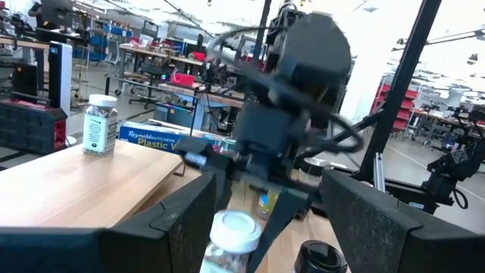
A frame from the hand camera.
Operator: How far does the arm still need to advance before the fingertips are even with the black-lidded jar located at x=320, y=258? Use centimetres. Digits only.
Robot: 7.7
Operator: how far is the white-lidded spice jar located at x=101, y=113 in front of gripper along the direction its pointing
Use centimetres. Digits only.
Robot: 33.5
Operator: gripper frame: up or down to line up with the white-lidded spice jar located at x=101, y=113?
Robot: down
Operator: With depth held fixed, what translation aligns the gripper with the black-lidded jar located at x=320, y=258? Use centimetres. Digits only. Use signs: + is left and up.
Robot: (-6.0, -12.5)
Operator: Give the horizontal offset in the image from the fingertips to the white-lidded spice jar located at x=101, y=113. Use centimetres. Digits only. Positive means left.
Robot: 27.0
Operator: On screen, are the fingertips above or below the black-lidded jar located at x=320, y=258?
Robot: above
